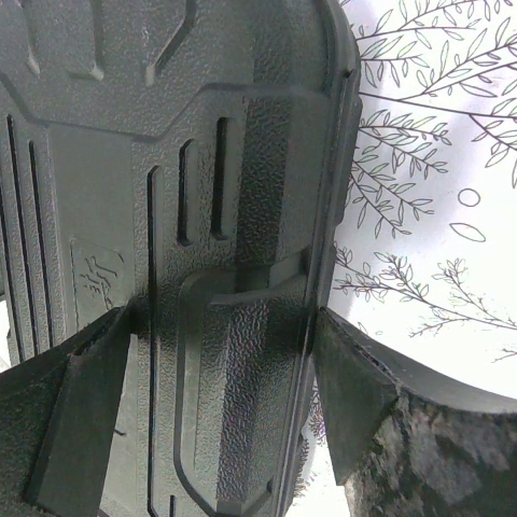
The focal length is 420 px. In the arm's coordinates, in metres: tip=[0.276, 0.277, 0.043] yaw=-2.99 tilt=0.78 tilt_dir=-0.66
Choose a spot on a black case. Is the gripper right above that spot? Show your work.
Black case: pixel (168, 140)
Going straight down, the gripper lands at: (221, 315)
Offset right in the image ≈ 0.000 m
Offset up in the image ≈ 0.061 m
Image right, in the arm's axes = (cos(yaw), sin(yaw)) = (cos(-2.99), sin(-2.99)) = (-0.989, -0.151)
Image up, in the arm's axes = (-sin(yaw), cos(yaw)) = (0.151, -0.989)
Move = offset right × image right + offset up × image up = 0.000 × (-0.989, -0.151) + 0.061 × (0.151, -0.989) = (0.009, -0.060) m
Goal = tip + move = (0.276, 0.277) + (0.009, -0.060) = (0.285, 0.217) m
Distance to move = √(0.009² + (-0.060)²) = 0.061 m
Lined up (within 0.02 m)? 0.061 ≥ 0.02, so no
